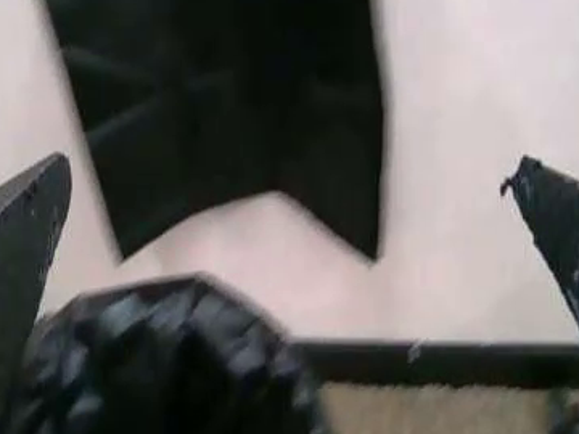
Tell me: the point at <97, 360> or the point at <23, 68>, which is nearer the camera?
The point at <97, 360>.
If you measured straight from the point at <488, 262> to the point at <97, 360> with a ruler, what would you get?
39.5 centimeters.
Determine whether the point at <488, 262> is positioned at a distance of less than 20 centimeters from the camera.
Nope.
